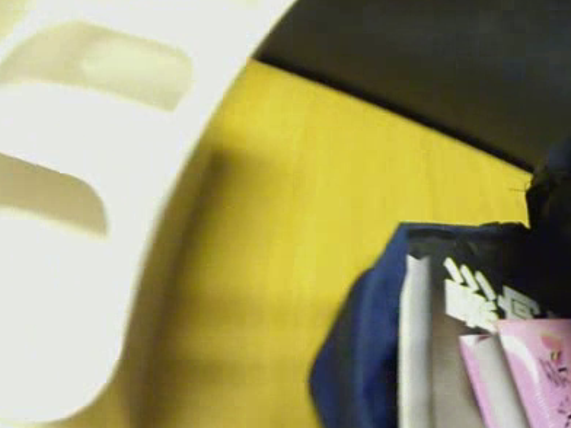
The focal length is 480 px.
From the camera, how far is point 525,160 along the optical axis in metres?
0.531

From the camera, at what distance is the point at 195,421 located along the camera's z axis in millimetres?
255

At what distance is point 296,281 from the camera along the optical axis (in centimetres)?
33.8

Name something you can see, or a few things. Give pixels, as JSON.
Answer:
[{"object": "white bookshelf", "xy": [31, 191]}, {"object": "grey book", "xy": [440, 395]}]

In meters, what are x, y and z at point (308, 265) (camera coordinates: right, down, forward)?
(0.017, 0.043, 0.351)

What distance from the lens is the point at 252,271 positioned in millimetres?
333

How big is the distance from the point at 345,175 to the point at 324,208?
0.053 meters

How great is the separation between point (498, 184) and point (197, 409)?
1.426 ft

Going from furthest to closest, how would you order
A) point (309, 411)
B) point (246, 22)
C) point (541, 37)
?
1. point (541, 37)
2. point (309, 411)
3. point (246, 22)

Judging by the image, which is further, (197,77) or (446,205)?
(446,205)

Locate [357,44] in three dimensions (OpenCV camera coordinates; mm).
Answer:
(53, -189, 437)

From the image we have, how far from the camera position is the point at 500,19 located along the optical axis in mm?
377

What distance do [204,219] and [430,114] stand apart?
0.969 ft

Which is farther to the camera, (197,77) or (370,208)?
(370,208)

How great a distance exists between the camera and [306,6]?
1.342 ft

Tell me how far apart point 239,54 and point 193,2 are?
2.33 inches

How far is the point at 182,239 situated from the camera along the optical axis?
0.331m

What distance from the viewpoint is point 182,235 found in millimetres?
333
